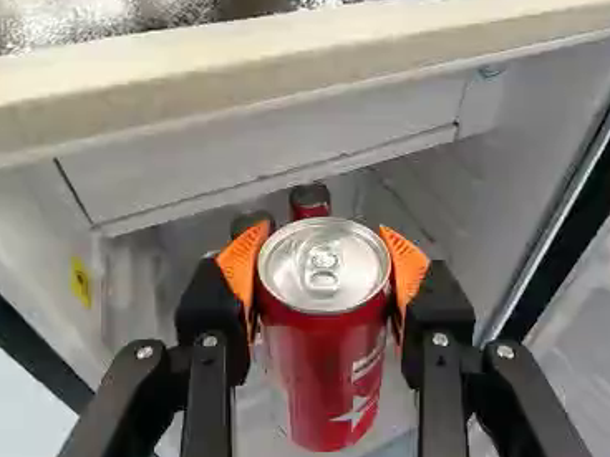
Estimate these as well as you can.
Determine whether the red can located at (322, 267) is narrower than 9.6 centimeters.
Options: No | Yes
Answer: Yes
